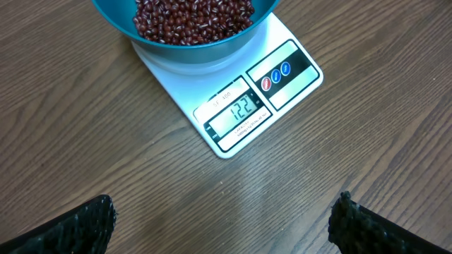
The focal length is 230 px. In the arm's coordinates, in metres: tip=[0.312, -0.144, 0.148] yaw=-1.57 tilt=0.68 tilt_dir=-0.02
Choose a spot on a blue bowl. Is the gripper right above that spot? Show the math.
Blue bowl: at (191, 53)
Where the gripper would land: (223, 190)
Error right in the image: about -0.027 m
Error up in the image: about 0.108 m
Image right, in the arm's axes = (cos(yaw), sin(yaw)) = (cos(-1.57), sin(-1.57)) = (0.001, -1.000)
Image up, in the arm's axes = (-sin(yaw), cos(yaw)) = (1.000, 0.001)
Move = error right * image right + error up * image up = -0.027 * (0.001, -1.000) + 0.108 * (1.000, 0.001) = (0.108, 0.027) m
Goal = tip + move = (0.312, -0.144) + (0.108, 0.027) = (0.420, -0.117) m
Length of the move = sqrt(0.108^2 + 0.027^2) = 0.111 m
Lined up (within 0.02 m)? 0.111 >= 0.02, so no
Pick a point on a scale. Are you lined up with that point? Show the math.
Scale: at (234, 92)
Where the gripper would land: (223, 190)
Error right in the image: about 0.010 m
Error up in the image: about 0.103 m
Image right, in the arm's axes = (cos(yaw), sin(yaw)) = (cos(-1.57), sin(-1.57)) = (0.001, -1.000)
Image up, in the arm's axes = (-sin(yaw), cos(yaw)) = (1.000, 0.001)
Move = error right * image right + error up * image up = 0.010 * (0.001, -1.000) + 0.103 * (1.000, 0.001) = (0.103, -0.010) m
Goal = tip + move = (0.312, -0.144) + (0.103, -0.010) = (0.415, -0.154) m
Length of the move = sqrt(0.103^2 + (-0.010)^2) = 0.103 m
Lined up (within 0.02 m)? 0.103 >= 0.02, so no
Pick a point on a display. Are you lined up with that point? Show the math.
Display: at (242, 108)
Where the gripper would land: (223, 190)
Error right in the image: about 0.019 m
Error up in the image: about 0.086 m
Image right, in the arm's axes = (cos(yaw), sin(yaw)) = (cos(-1.57), sin(-1.57)) = (0.001, -1.000)
Image up, in the arm's axes = (-sin(yaw), cos(yaw)) = (1.000, 0.001)
Move = error right * image right + error up * image up = 0.019 * (0.001, -1.000) + 0.086 * (1.000, 0.001) = (0.086, -0.019) m
Goal = tip + move = (0.312, -0.144) + (0.086, -0.019) = (0.398, -0.163) m
Length of the move = sqrt(0.086^2 + (-0.019)^2) = 0.088 m
Lined up (within 0.02 m)? 0.088 >= 0.02, so no
